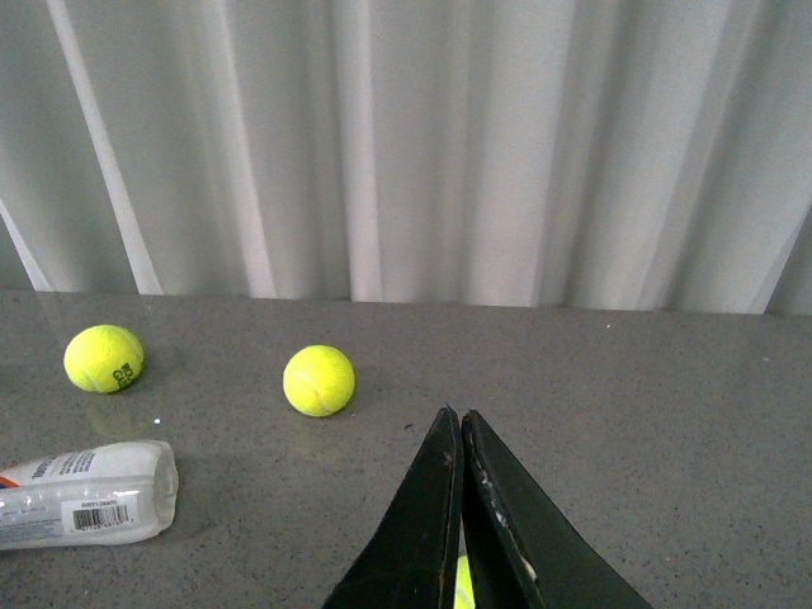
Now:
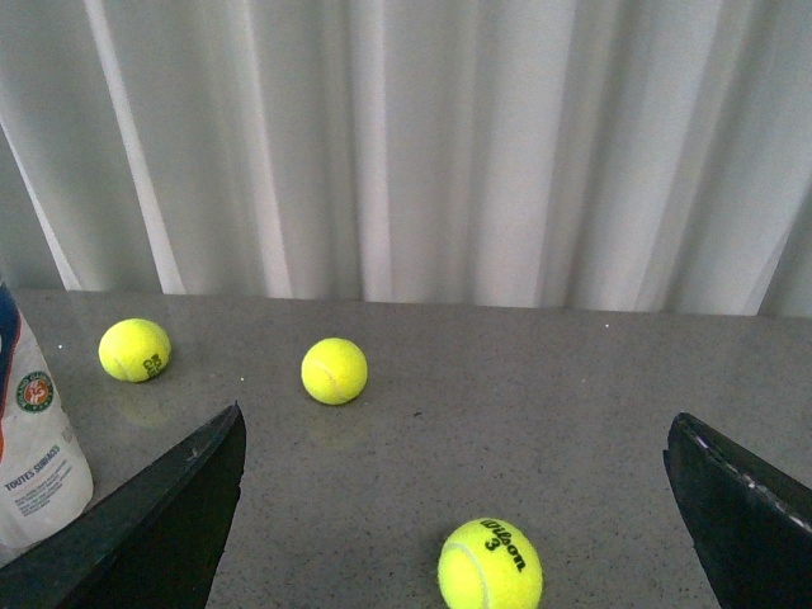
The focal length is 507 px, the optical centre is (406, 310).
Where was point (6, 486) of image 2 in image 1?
out of view
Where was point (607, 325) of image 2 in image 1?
[608, 325]
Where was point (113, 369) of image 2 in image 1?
[80, 380]
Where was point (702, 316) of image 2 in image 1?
[706, 315]
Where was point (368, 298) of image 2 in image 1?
[357, 298]
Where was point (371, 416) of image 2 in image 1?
[358, 429]
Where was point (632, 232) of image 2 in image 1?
[635, 228]
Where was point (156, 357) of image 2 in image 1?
[127, 366]
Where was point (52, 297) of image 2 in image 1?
[20, 299]
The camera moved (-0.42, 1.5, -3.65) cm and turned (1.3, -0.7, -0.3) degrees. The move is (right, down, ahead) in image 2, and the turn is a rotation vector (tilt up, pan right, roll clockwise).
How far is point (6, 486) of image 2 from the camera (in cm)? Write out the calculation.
Same point in image 1: out of view, so can't triangulate
Depth by eye ≈ 35.0 cm
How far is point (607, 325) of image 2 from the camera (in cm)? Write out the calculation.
Same point in image 1: (608, 325)
Lens distortion: small
With the camera's turn undone = (608, 325) rotated by (-1.3, 0.7, 0.3) degrees = (615, 338)
Disparity in y = 338 − 325 = 13 px
Pixels from centre = 338 − 310 = 28 px
Depth = (focal length × move down − pixels from centre × move ahead) / disparity = (507 × 1.5 − 28 × (-3.65)) / 13 = (760.5 − (-102.2)) / 13 = 862.7 / 13 = 66.4 cm
